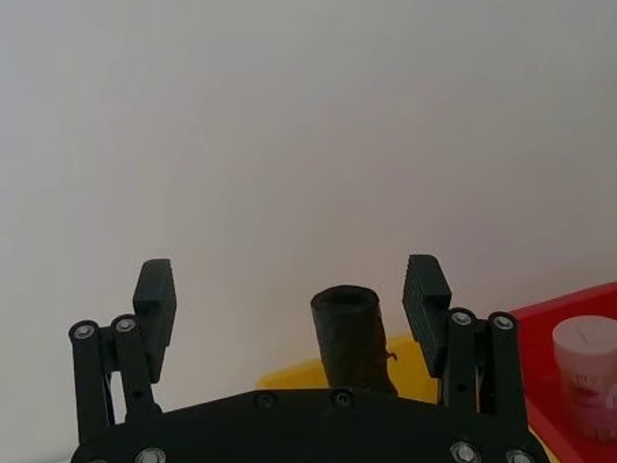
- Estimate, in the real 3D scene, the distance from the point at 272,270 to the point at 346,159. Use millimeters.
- 120 mm
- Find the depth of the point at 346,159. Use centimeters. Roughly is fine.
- 48 cm
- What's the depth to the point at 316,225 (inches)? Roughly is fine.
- 19 in
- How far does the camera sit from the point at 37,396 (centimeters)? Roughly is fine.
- 47 cm
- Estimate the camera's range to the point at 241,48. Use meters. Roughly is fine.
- 0.43 m
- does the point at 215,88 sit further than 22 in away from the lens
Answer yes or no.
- no
